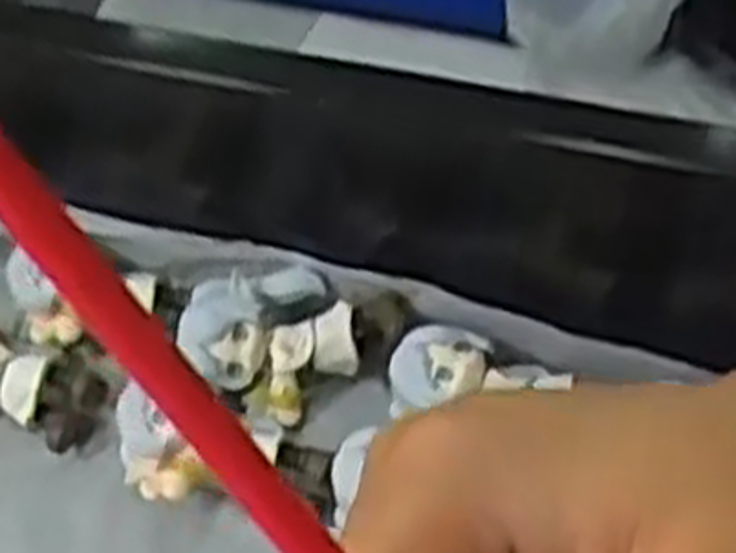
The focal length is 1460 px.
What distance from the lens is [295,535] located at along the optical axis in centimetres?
17.7

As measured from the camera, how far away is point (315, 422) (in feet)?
1.349

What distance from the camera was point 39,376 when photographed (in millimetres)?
403

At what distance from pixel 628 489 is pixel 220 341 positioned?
0.216 m

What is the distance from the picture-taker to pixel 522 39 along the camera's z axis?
0.475 metres

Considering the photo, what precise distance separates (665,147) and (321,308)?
0.108m

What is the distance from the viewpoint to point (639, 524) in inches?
7.62

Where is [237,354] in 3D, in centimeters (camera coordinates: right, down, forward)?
(-3.6, 2.1, 39.8)

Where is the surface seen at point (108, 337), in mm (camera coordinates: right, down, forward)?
(-30, 7, 167)

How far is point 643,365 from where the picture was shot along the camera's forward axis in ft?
1.298

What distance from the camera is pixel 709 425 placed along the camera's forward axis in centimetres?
21.3

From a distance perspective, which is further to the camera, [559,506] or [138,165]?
[138,165]

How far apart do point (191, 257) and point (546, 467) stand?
0.247m

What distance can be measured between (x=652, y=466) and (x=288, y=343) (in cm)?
21.0

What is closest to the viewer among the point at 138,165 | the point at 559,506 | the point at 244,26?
the point at 559,506

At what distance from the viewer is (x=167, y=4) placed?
0.549 m

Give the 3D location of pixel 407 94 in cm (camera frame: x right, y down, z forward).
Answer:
(1.0, -4.6, 38.1)

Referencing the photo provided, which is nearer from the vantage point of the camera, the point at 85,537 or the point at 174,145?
the point at 85,537

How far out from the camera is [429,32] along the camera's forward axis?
51.2cm

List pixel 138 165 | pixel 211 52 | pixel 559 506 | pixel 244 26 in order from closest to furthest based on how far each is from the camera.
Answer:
pixel 559 506 < pixel 211 52 < pixel 138 165 < pixel 244 26

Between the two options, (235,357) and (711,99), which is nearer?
(235,357)

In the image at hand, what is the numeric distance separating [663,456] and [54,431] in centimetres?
23.8

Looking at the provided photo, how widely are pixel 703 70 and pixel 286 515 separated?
1.123ft
